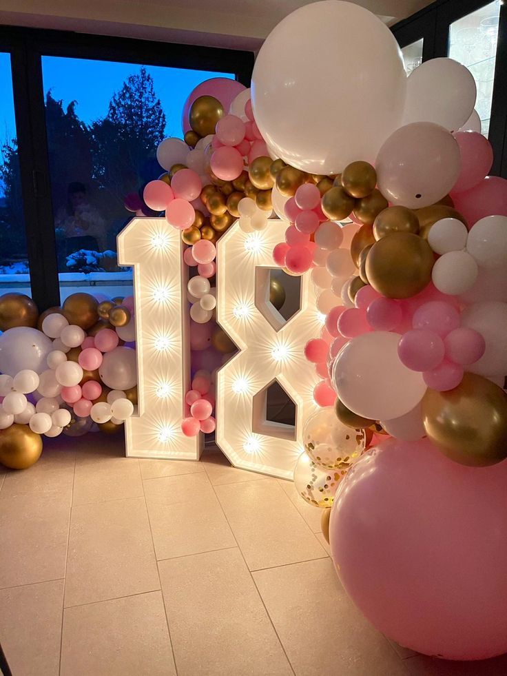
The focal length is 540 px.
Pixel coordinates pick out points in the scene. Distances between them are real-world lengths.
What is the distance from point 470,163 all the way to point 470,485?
2.70 ft

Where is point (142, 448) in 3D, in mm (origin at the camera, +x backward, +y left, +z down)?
(-2771, 568, 569)

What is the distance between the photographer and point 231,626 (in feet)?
5.46

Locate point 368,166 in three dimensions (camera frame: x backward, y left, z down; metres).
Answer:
(-1.45, -0.31, -0.46)

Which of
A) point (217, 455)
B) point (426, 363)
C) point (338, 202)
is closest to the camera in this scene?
point (426, 363)

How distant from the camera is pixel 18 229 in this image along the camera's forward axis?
2.90 meters

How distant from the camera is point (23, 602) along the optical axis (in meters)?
1.76

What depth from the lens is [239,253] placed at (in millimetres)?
2441

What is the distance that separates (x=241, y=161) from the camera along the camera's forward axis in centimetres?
211

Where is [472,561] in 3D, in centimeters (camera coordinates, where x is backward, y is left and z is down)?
(-129, -52, 54)

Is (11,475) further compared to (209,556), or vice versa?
(11,475)

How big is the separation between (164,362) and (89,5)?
5.58 feet

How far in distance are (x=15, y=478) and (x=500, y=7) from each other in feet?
9.25

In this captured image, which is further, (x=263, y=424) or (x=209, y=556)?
(x=263, y=424)

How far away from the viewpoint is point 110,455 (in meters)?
2.79

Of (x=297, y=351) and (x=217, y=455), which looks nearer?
(x=297, y=351)

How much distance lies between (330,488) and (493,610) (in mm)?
771

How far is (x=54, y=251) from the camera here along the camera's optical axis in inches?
115

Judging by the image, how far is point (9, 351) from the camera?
262 centimetres

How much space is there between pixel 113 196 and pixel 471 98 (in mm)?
2047

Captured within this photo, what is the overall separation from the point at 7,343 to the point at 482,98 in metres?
2.38

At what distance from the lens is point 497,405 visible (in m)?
1.21

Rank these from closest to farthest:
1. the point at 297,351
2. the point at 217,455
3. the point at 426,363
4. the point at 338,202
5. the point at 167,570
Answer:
1. the point at 426,363
2. the point at 338,202
3. the point at 167,570
4. the point at 297,351
5. the point at 217,455
